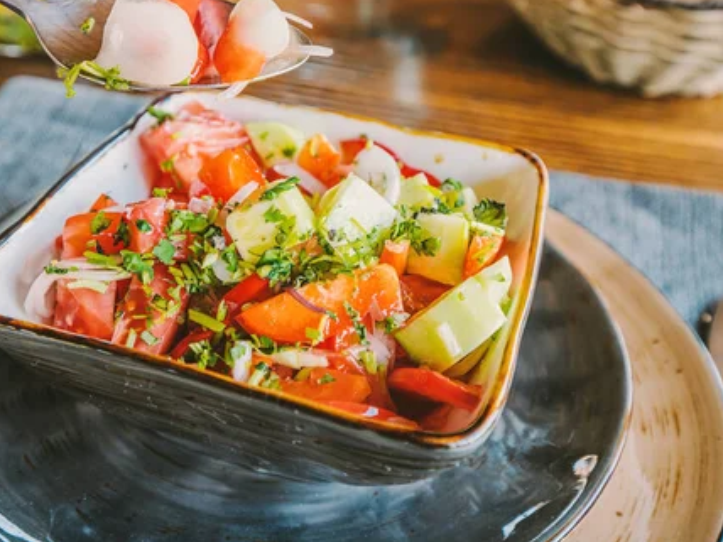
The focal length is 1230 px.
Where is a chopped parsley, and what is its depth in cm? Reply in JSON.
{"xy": [95, 73], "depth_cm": 33.7}
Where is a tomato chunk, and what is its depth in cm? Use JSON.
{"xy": [325, 301], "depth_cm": 30.4}
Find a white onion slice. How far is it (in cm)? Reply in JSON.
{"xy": [48, 281], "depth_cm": 31.4}
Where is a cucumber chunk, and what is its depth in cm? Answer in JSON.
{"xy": [446, 249], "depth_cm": 32.2}
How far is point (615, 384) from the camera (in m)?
0.314
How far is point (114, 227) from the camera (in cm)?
32.8
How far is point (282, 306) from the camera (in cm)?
30.2
